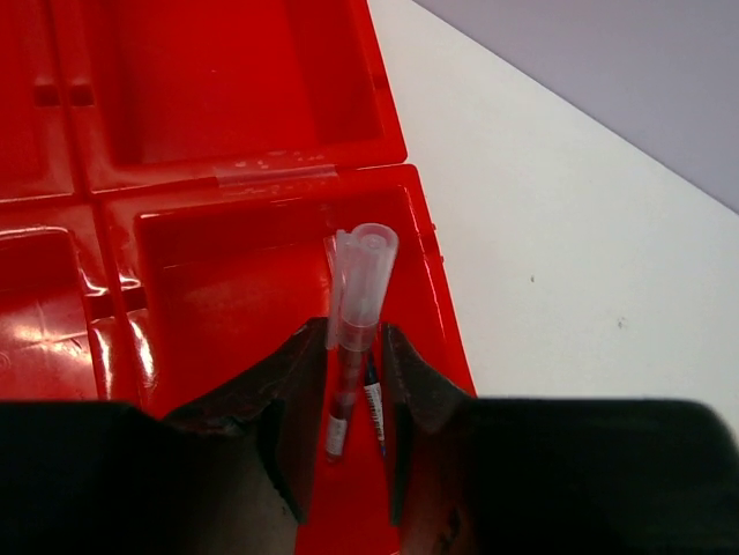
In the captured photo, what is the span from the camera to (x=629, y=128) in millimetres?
345

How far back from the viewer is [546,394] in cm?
29.1

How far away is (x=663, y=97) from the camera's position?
31.0 cm

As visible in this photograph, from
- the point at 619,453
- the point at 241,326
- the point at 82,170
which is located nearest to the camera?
the point at 619,453

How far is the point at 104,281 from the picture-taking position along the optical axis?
143 mm

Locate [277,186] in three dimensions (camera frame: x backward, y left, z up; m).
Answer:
(-0.169, 0.034, 0.035)

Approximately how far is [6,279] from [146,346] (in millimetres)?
68

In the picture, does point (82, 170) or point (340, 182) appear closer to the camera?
point (82, 170)

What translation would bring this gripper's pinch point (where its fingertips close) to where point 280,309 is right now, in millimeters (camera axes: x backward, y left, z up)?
(-85, 40, 2)

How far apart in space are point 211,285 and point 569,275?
0.771ft

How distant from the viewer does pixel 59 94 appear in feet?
0.483

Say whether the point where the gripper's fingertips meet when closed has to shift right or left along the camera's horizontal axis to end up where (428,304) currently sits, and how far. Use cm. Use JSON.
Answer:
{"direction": "right", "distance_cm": 3.1}

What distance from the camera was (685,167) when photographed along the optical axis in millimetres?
363

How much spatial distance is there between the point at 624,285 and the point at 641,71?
0.479ft

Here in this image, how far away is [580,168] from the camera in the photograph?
1.098ft

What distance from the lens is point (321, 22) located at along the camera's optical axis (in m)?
0.227

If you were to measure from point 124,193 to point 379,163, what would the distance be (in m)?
0.095

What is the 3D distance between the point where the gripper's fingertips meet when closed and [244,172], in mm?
71

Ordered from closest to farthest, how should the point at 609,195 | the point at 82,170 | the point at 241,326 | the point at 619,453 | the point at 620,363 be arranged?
the point at 619,453 → the point at 82,170 → the point at 241,326 → the point at 620,363 → the point at 609,195

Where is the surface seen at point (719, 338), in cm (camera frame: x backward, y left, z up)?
(-35.9, -28.1, -4.5)

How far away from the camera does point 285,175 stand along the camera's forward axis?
0.561 ft

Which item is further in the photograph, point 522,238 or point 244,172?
point 522,238

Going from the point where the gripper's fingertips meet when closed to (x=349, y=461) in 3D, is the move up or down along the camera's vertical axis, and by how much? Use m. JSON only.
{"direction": "down", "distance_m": 0.076}

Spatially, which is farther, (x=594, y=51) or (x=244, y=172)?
(x=594, y=51)

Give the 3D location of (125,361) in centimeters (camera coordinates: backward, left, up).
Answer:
(-14.1, 7.7, -2.5)

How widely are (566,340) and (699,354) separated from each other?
13.2 centimetres

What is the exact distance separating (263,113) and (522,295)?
7.64 inches
